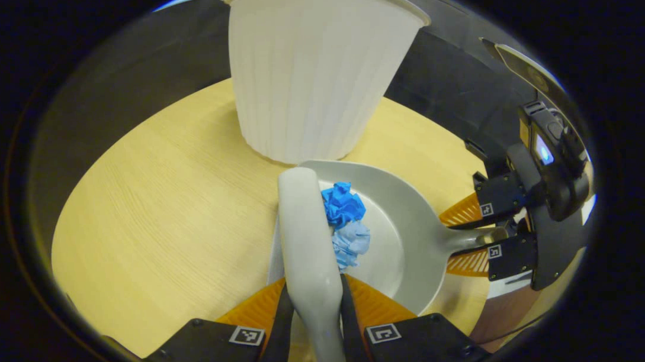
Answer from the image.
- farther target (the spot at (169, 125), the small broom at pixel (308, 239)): The spot at (169, 125).
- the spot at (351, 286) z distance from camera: 4.5 inches.
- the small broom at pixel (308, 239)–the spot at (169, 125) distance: 15.7 inches.
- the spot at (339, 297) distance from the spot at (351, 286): 0.6 inches.
